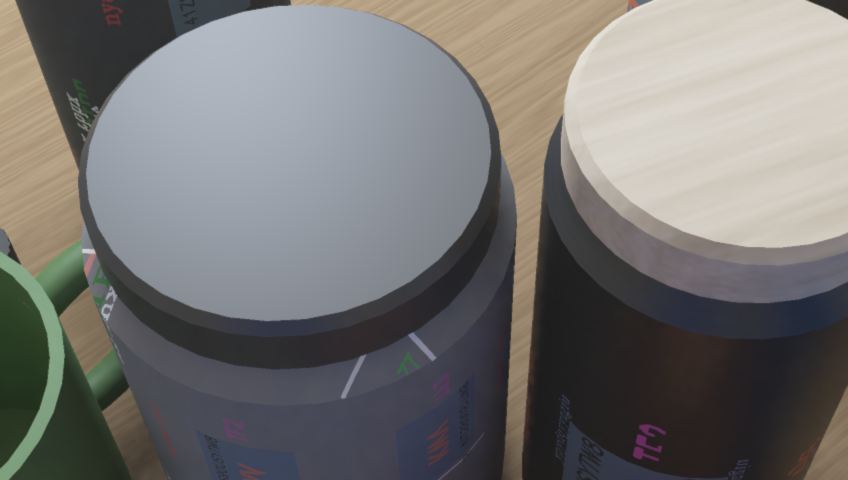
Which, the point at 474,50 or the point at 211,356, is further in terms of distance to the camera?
the point at 474,50

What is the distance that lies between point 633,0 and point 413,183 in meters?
0.200

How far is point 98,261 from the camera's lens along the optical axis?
260mm

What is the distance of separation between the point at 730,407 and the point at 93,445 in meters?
0.141

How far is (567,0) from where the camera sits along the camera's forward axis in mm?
449

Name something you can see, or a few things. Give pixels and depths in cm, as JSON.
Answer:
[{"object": "jar", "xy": [305, 251], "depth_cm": 23.9}]

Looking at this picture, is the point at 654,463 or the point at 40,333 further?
the point at 40,333

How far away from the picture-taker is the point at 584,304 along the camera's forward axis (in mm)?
244

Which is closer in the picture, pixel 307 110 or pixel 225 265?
pixel 225 265

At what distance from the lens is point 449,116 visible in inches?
10.09

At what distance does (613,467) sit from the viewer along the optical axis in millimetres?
279

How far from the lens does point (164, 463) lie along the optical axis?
0.303m

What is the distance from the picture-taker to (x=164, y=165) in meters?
0.251

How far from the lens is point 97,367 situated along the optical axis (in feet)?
1.134

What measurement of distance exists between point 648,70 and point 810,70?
2.8 cm

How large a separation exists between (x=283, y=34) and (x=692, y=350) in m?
0.102

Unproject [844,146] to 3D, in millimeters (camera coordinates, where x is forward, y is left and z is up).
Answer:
(225, -70, 15)

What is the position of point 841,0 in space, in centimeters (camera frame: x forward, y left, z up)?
(31.0, -9.5, 5.5)
